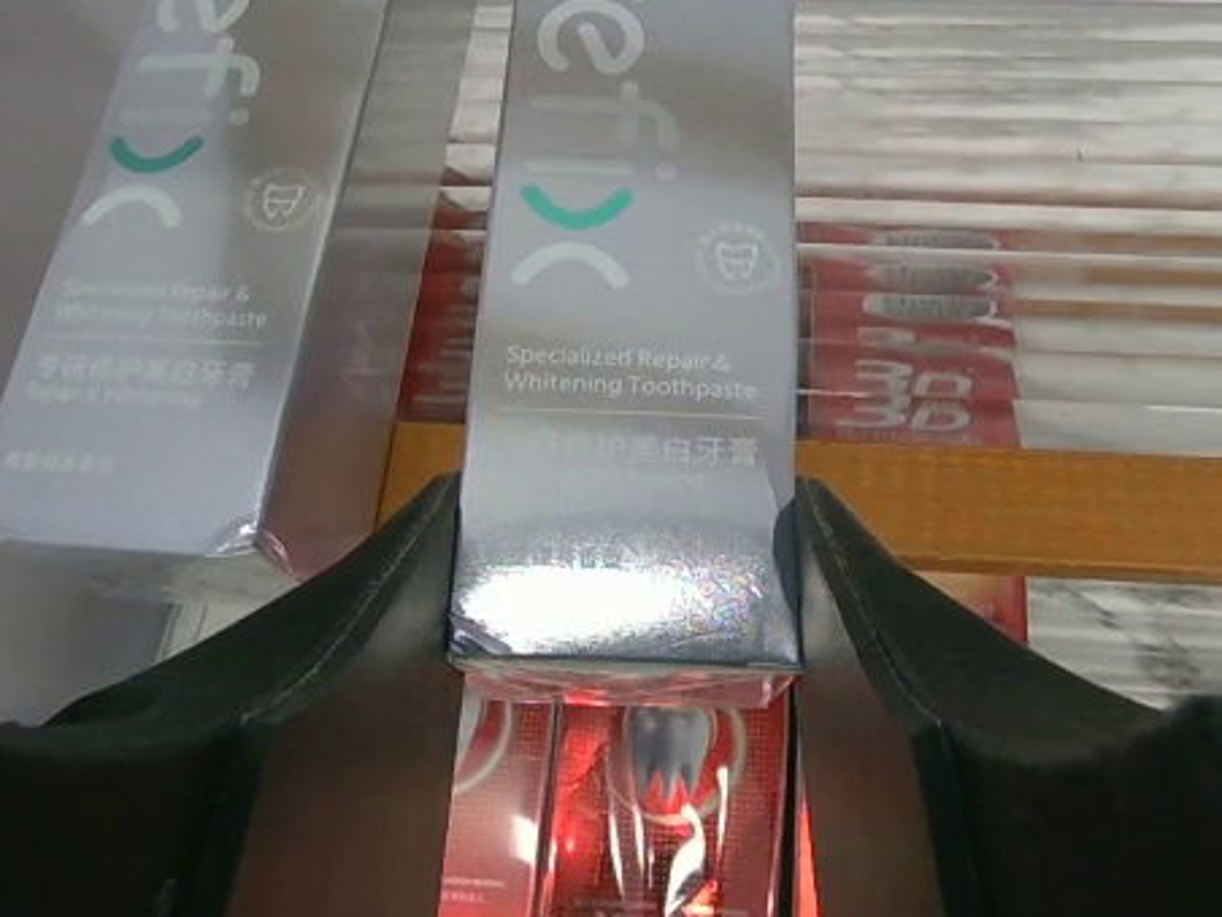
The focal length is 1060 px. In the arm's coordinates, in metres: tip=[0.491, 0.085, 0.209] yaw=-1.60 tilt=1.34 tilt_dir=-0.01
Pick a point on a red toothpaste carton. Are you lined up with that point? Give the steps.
Red toothpaste carton: at (671, 793)
Spot straight below the gripper: (643, 506)
Offset right in the image ≈ -0.006 m (as if seen from straight overhead; perspective puts the point's pixel right of the landing spot)
Offset up in the image ≈ -0.027 m
Image right, in the arm's axes = (cos(yaw), sin(yaw)) = (cos(-1.60), sin(-1.60)) = (-0.029, -1.000)
Image up, in the arm's axes = (-sin(yaw), cos(yaw)) = (1.000, -0.029)
Move = offset right × image right + offset up × image up = -0.006 × (-0.029, -1.000) + (-0.027) × (1.000, -0.029) = (-0.027, 0.007) m
Goal = tip + move = (0.491, 0.085) + (-0.027, 0.007) = (0.464, 0.092) m
Distance to move = √((-0.027)² + 0.007²) = 0.028 m
Lined up (within 0.02 m)? 0.028 ≥ 0.02, so no
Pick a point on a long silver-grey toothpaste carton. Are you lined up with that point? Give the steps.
Long silver-grey toothpaste carton: at (185, 447)
Spot straight below the gripper: (643, 506)
Offset right in the image ≈ -0.062 m
Offset up in the image ≈ 0.006 m
Image right, in the arm's axes = (cos(yaw), sin(yaw)) = (cos(-1.60), sin(-1.60)) = (-0.029, -1.000)
Image up, in the arm's axes = (-sin(yaw), cos(yaw)) = (1.000, -0.029)
Move = offset right × image right + offset up × image up = -0.062 × (-0.029, -1.000) + 0.006 × (1.000, -0.029) = (0.008, 0.062) m
Goal = tip + move = (0.491, 0.085) + (0.008, 0.062) = (0.499, 0.147) m
Distance to move = √(0.008² + 0.062²) = 0.063 m
Lined up (within 0.02 m)? 0.063 ≥ 0.02, so no
